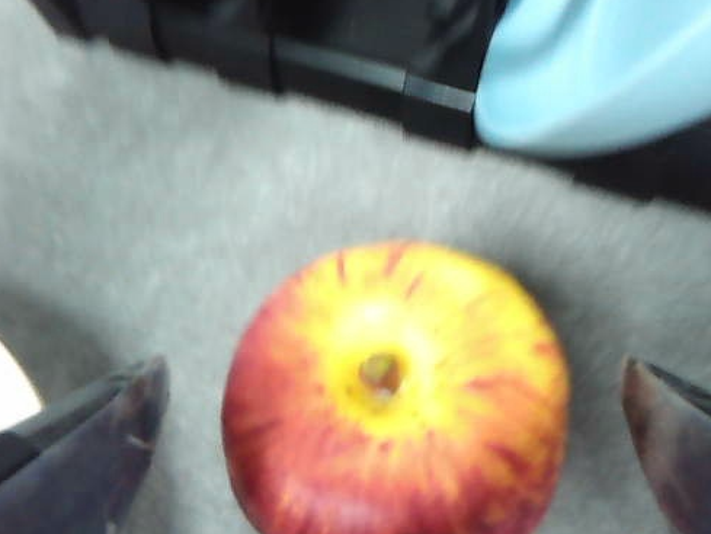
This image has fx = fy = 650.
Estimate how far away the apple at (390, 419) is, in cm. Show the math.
Real size ≈ 6.5 cm
Endpoints: (221, 419), (567, 419)
Apparent size = 567 - 221 = 346 px
Distance from the camera = focal length · real size / apparent size = 650 · 6.5 / 346 = 12.2 cm
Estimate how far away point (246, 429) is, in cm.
12.0
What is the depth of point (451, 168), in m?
0.21
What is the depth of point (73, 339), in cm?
19.6
